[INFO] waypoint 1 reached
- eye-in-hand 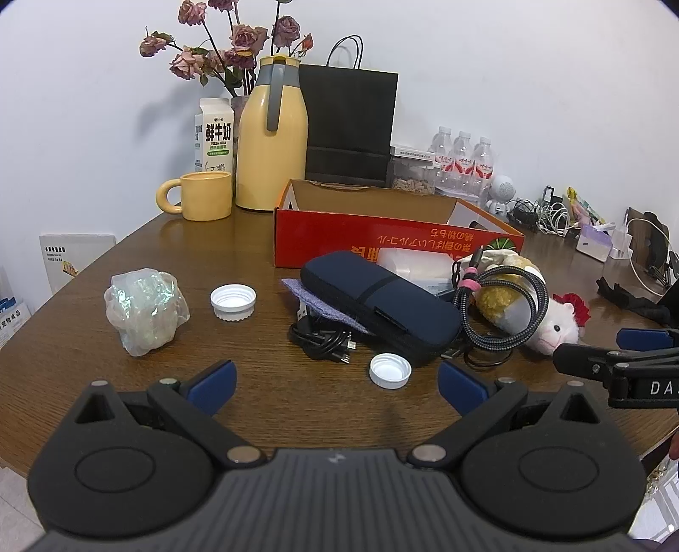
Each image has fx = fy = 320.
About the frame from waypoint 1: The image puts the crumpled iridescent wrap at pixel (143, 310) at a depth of 0.188 metres.
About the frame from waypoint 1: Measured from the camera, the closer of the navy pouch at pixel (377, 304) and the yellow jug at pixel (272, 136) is the navy pouch.
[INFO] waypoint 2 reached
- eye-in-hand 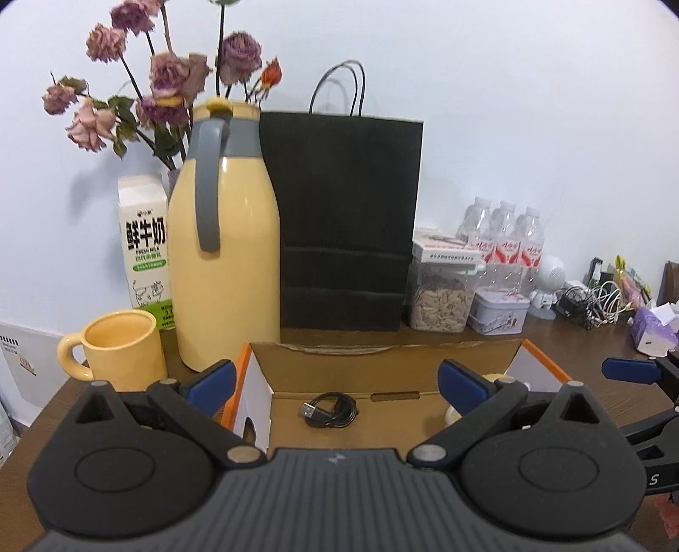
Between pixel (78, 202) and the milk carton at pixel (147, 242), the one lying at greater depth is pixel (78, 202).
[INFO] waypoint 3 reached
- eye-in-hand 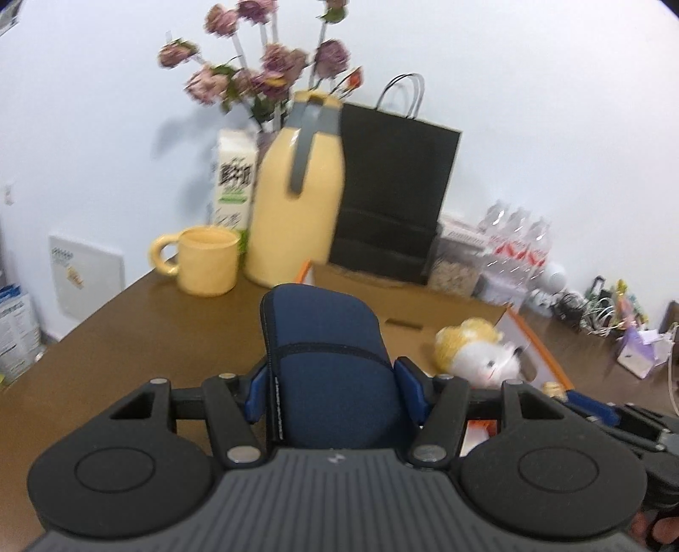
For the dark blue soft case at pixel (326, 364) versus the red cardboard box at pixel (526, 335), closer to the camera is the dark blue soft case.
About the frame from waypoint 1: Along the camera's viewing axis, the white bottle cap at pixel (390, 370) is 0.216 metres out.
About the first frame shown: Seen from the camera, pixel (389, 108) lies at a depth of 0.629 metres.
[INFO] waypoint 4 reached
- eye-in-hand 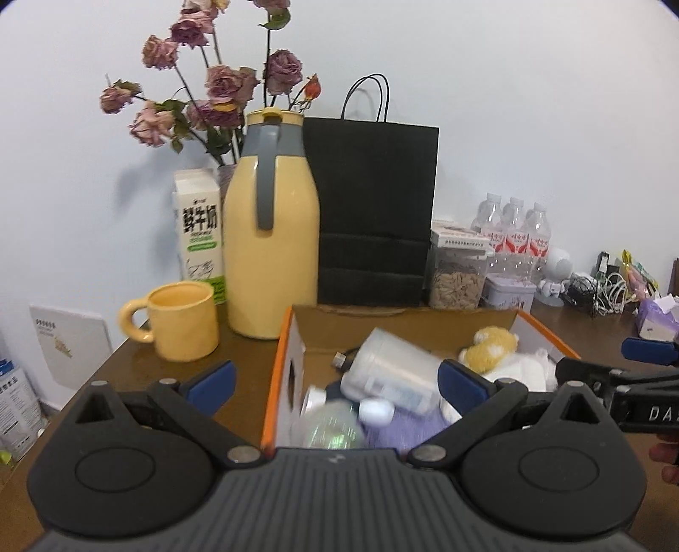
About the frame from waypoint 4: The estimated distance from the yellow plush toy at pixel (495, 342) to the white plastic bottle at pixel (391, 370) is 0.152 metres.
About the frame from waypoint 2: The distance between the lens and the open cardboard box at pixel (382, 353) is 0.322 metres.
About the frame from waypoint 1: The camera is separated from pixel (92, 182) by 0.752 metres.
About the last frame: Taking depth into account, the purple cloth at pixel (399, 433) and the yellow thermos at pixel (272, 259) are 0.260 metres apart.
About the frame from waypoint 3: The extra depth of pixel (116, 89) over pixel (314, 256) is 0.109 metres.
